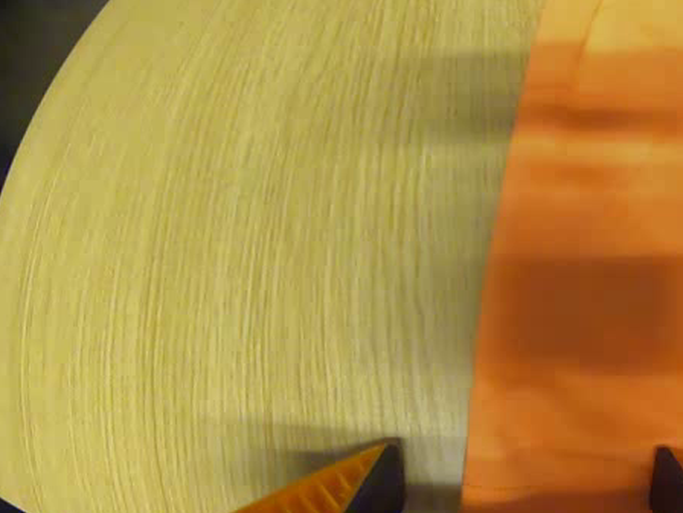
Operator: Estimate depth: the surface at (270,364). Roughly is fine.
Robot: The surface at (270,364) is at a depth of 17 cm.
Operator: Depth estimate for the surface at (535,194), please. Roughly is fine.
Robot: Measured from the camera, the surface at (535,194) is 16 cm away.
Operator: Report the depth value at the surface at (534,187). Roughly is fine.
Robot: The surface at (534,187) has a depth from the camera of 16 cm.
